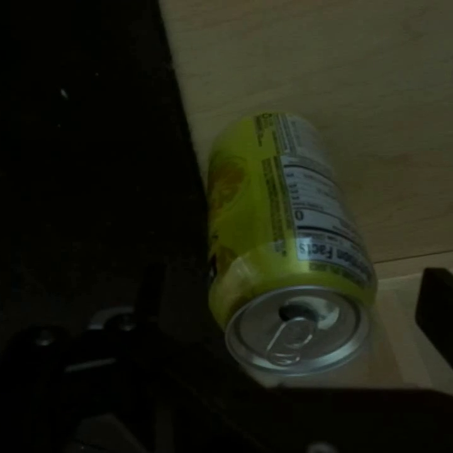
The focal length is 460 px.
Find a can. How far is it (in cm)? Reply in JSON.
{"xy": [291, 271], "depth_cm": 15.8}
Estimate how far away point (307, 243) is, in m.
0.16
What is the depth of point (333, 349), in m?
0.18
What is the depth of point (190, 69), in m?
0.23
